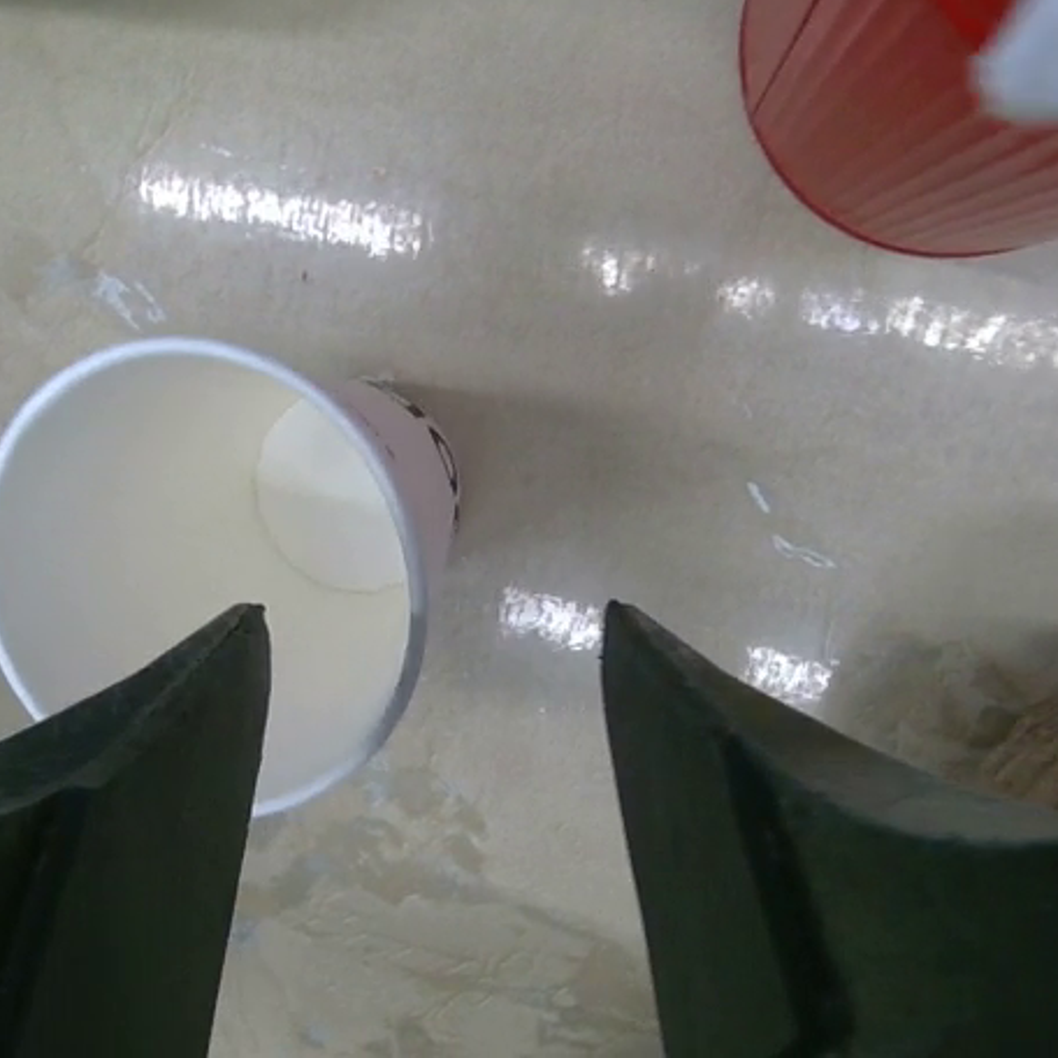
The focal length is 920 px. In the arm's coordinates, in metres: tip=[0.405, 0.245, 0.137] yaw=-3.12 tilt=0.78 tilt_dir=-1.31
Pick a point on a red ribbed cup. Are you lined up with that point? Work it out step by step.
Red ribbed cup: pixel (864, 35)
Going straight down, the gripper lands at: (530, 528)
Offset right in the picture ≈ 0.062 m
Offset up in the picture ≈ 0.088 m
Picture right, in the arm's axes = (cos(yaw), sin(yaw)) = (cos(-3.12), sin(-3.12)) = (-1.000, -0.022)
Picture up, in the arm's axes = (-sin(yaw), cos(yaw)) = (0.022, -1.000)
Move = offset right · picture right + offset up · picture up = 0.062 · (-1.000, -0.022) + 0.088 · (0.022, -1.000) = (-0.060, -0.089) m
Goal = tip + move = (0.405, 0.245) + (-0.060, -0.089) = (0.345, 0.156) m
Distance to move = √((-0.060)² + (-0.089)²) = 0.107 m
Lined up (within 0.02 m)? 0.107 ≥ 0.02, so no
